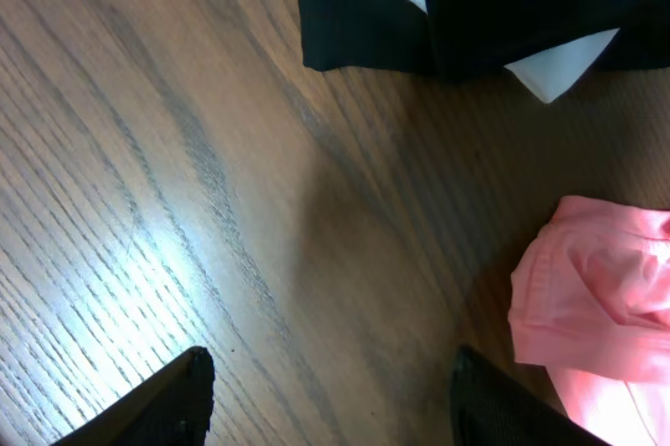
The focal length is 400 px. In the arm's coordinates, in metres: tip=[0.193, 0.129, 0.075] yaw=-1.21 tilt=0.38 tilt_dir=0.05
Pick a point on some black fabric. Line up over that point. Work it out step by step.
Black fabric: pixel (457, 43)
Going straight down, the gripper lands at: (297, 280)
Error right in the image ≈ 0.041 m
Error up in the image ≈ 0.084 m
Image right, in the arm's axes = (cos(yaw), sin(yaw)) = (cos(-1.21), sin(-1.21)) = (0.353, -0.936)
Image up, in the arm's axes = (-sin(yaw), cos(yaw)) = (0.936, 0.353)
Move = error right × image right + error up × image up = 0.041 × (0.353, -0.936) + 0.084 × (0.936, 0.353) = (0.093, -0.009) m
Target = tip + move = (0.193, 0.129) + (0.093, -0.009) = (0.286, 0.120) m
Distance to move = √(0.093² + (-0.009)²) = 0.093 m
Lined up before moving (within 0.02 m)? 0.093 ≥ 0.02, so no
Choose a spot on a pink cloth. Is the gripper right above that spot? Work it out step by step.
Pink cloth: pixel (613, 315)
Going straight down, the gripper lands at: (297, 280)
Error right in the image ≈ 0.146 m
Error up in the image ≈ -0.016 m
Image right, in the arm's axes = (cos(yaw), sin(yaw)) = (cos(-1.21), sin(-1.21)) = (0.353, -0.936)
Image up, in the arm's axes = (-sin(yaw), cos(yaw)) = (0.936, 0.353)
Move = error right × image right + error up × image up = 0.146 × (0.353, -0.936) + (-0.016) × (0.936, 0.353) = (0.037, -0.142) m
Target = tip + move = (0.193, 0.129) + (0.037, -0.142) = (0.230, -0.013) m
Distance to move = √(0.037² + (-0.142)²) = 0.147 m
Lined up (within 0.02 m)? 0.147 ≥ 0.02, so no
